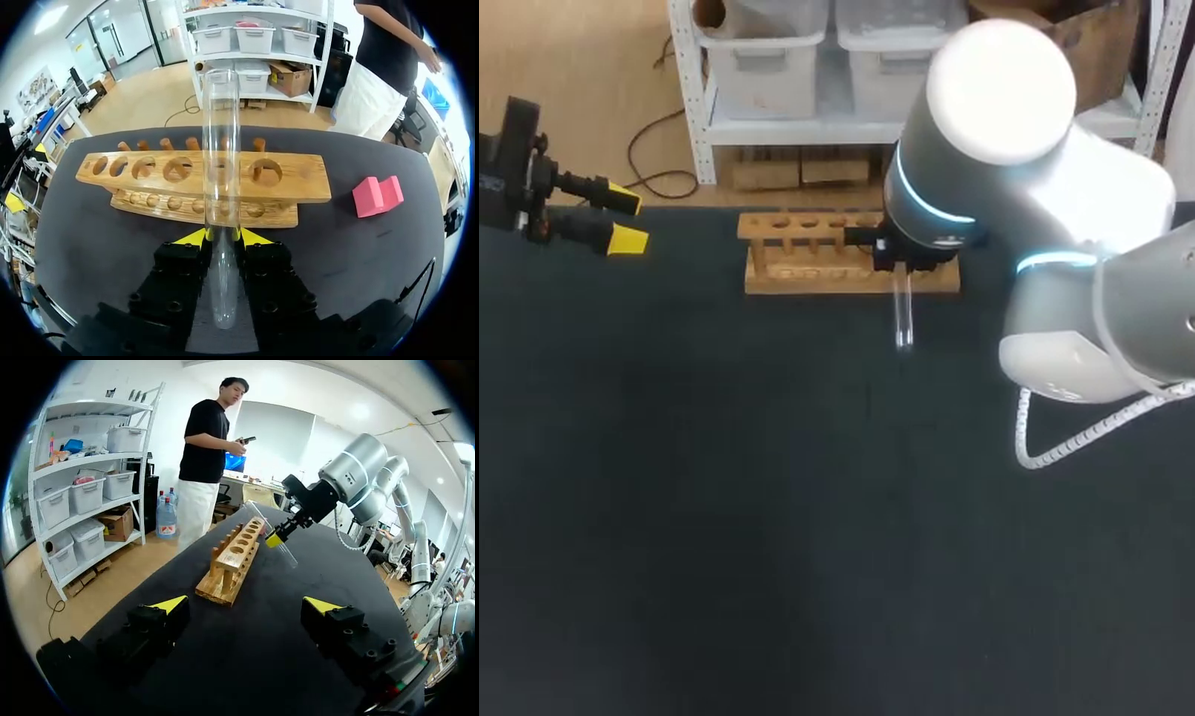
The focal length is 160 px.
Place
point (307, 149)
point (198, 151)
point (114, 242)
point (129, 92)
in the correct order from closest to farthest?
point (198, 151) → point (114, 242) → point (307, 149) → point (129, 92)

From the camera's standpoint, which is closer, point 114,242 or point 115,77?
point 114,242

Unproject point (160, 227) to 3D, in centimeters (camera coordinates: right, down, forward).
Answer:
(-8.1, 6.6, 16.7)

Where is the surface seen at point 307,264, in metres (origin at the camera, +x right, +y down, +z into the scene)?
(0.086, 0.099, 0.132)

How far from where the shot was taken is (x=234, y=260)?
0.288 ft

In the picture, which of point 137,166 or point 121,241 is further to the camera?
point 121,241

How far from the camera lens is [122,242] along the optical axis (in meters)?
0.16

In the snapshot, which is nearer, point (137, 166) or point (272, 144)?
point (137, 166)

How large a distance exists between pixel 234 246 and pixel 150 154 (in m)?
0.09

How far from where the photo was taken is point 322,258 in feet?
0.43

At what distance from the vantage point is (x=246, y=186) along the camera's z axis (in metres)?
0.09

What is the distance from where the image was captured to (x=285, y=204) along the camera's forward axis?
0.465ft

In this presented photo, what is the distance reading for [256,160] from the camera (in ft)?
0.34

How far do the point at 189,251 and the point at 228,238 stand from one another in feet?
0.09

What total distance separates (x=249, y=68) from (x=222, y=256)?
1.47 meters

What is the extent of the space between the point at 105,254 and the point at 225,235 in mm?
194

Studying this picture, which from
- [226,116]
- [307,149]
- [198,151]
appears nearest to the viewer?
[226,116]

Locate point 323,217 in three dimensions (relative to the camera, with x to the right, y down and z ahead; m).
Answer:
(0.113, 0.054, 0.156)

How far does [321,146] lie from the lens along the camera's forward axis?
211 millimetres

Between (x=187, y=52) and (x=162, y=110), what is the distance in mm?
815

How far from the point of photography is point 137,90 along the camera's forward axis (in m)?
2.06

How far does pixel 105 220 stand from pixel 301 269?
264mm

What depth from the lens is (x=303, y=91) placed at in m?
1.25
